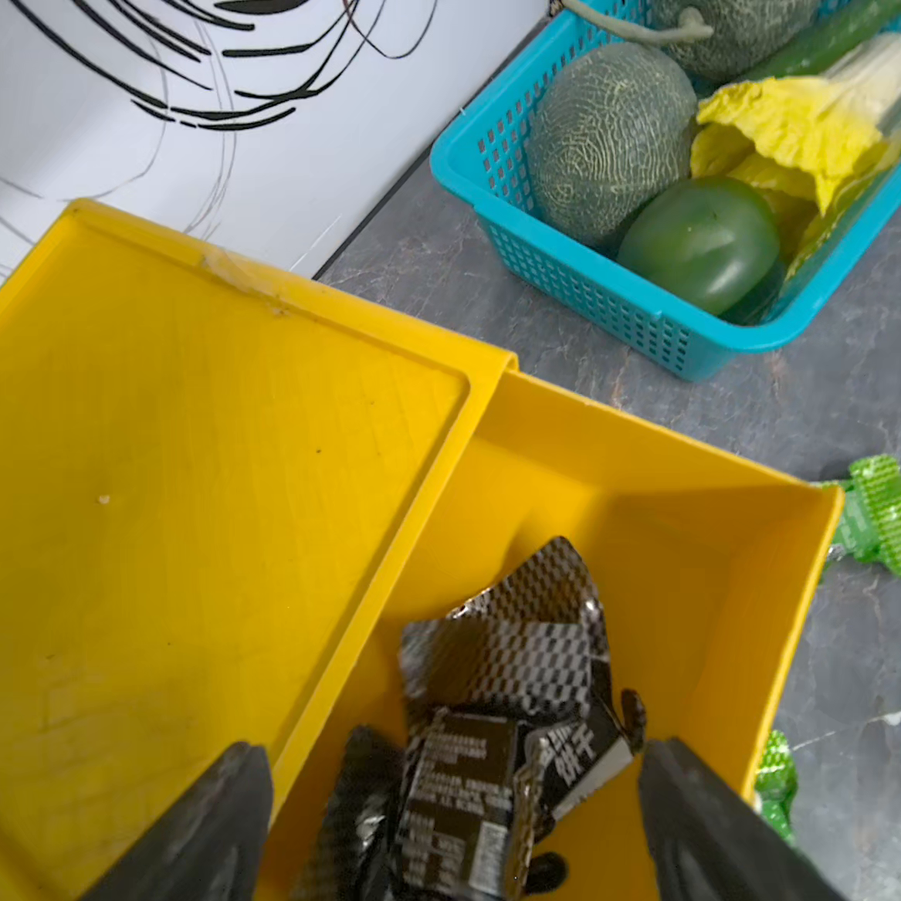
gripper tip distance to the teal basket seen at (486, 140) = 16 inches
